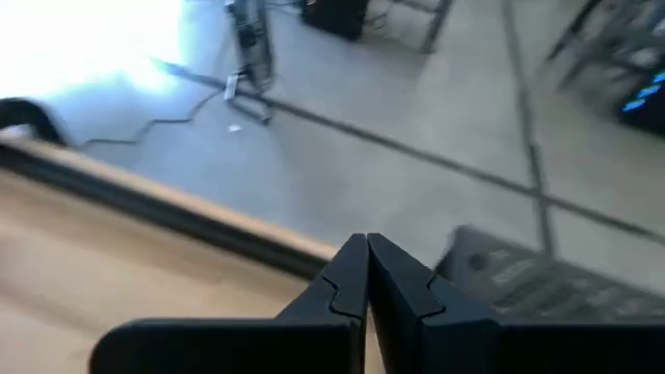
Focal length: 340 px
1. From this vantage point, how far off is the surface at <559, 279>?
19.1 centimetres
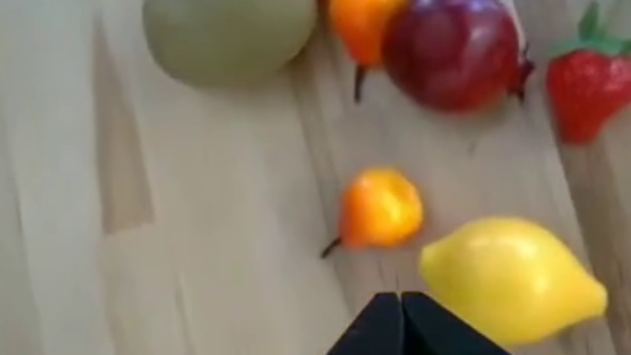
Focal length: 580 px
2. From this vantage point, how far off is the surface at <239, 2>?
22.7 centimetres
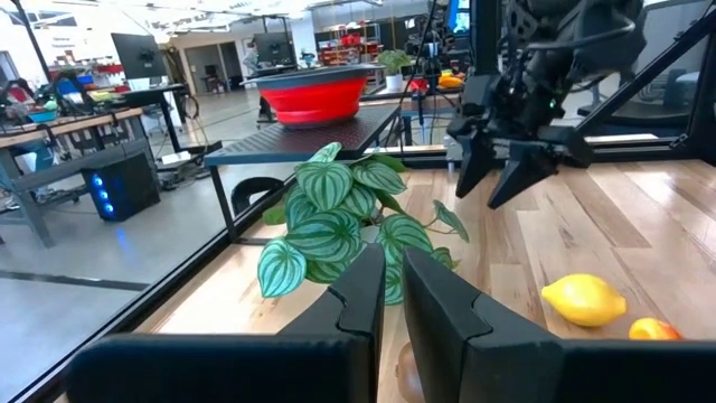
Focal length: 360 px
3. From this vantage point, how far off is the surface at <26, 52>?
338.2 centimetres
